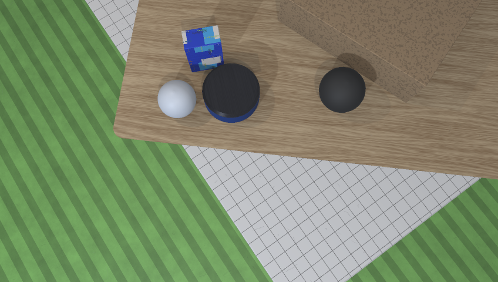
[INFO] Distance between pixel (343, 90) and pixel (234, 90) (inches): 6.1
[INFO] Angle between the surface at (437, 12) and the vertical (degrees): 90
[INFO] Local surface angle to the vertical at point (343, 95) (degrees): 54
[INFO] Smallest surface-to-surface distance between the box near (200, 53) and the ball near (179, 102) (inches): 1.1
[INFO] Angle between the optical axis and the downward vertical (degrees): 14
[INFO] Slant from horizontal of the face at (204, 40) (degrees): 0
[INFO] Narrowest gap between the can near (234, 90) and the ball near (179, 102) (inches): 0.4
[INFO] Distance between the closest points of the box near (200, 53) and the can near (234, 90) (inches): 0.4
